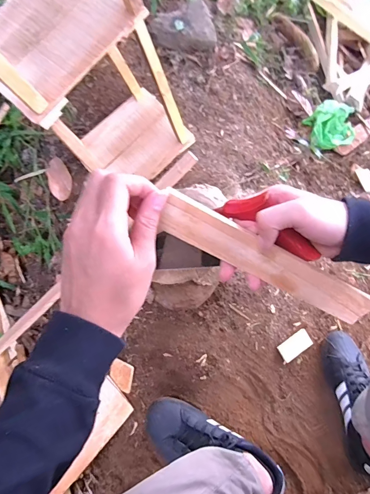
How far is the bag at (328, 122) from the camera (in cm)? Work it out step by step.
Opposite edges: (303, 124), (351, 124)
Physical span ≈ 14.8 cm
Span in the image = 351 − 303 = 48 px
Focal length ≈ 340 px
Depth = focal length × physical span / span in the image = 340 × 14.8 / 48 = 104.8 cm
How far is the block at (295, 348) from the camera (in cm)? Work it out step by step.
Opposite edges: (281, 356), (309, 335)
Physical span ≈ 7.5 cm
Span in the image = √((309 − 281)² + (356 − 335)²) = 35 px
Depth = focal length × physical span / span in the image = 340 × 7.5 / 35 = 72.9 cm
